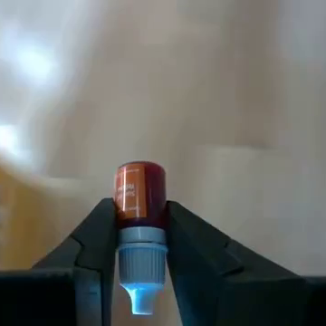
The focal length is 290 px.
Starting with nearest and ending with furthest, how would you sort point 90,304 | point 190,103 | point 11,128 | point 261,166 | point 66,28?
point 90,304
point 261,166
point 190,103
point 11,128
point 66,28

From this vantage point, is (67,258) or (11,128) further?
(11,128)

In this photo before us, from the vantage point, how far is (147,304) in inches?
3.48

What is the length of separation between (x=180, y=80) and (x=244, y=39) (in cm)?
4.8

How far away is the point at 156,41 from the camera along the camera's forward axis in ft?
0.730

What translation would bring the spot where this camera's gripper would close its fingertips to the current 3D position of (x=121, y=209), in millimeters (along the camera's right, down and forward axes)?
(-8, -5, -13)

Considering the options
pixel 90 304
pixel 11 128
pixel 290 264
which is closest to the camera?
pixel 90 304

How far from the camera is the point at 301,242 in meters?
0.142

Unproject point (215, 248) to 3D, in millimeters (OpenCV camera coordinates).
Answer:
(12, 21, 74)

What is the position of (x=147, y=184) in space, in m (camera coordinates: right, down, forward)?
(-0.005, 0.007, 0.101)

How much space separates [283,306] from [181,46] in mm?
195

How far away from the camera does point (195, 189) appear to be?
16.6cm

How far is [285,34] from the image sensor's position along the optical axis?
0.192m

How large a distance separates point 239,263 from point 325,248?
91mm

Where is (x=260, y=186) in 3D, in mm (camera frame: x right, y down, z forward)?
(49, 12, 157)

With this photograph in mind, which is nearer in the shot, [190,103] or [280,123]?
[280,123]

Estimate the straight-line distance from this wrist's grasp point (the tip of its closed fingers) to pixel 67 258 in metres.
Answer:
0.050

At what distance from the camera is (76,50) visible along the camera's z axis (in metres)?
0.247

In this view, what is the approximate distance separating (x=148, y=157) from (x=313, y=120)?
90 millimetres

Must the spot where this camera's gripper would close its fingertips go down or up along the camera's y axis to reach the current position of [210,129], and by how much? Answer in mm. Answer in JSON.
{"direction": "up", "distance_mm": 40}

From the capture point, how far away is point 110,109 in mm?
207

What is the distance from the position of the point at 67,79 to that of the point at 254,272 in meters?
0.218

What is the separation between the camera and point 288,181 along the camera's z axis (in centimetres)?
15.5

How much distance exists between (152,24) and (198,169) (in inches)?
5.17

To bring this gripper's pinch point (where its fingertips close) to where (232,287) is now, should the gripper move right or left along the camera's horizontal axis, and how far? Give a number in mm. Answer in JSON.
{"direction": "right", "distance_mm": 20}

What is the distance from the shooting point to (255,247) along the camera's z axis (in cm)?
14.6

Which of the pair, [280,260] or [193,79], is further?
[193,79]
